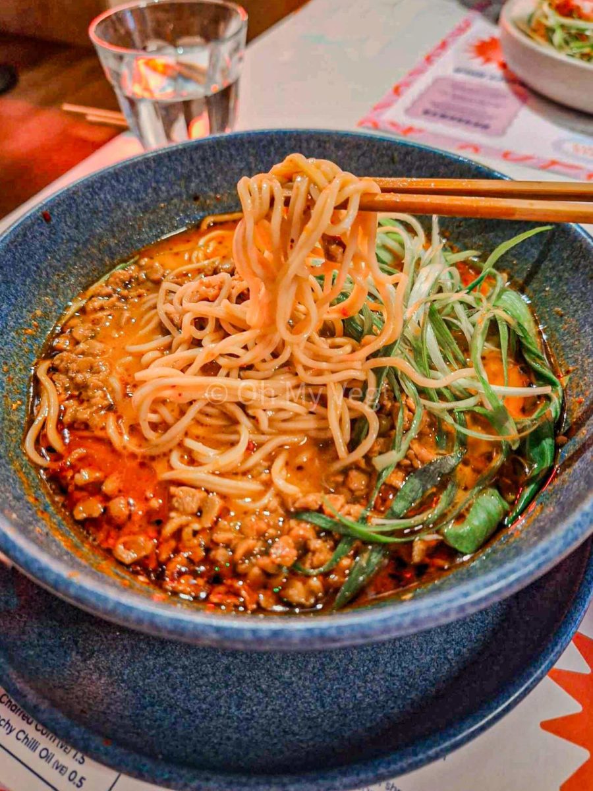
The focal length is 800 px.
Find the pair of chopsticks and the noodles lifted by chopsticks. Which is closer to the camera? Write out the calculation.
Pair of chopsticks: at (97, 115), depth ≈ 46.2 cm
Noodles lifted by chopsticks: at (273, 335), depth ≈ 26.3 cm
Comparison: 26.3 < 46.2
Closer to the camera: noodles lifted by chopsticks
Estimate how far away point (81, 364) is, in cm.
27.8
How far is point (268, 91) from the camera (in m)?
0.451
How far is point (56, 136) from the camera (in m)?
0.451
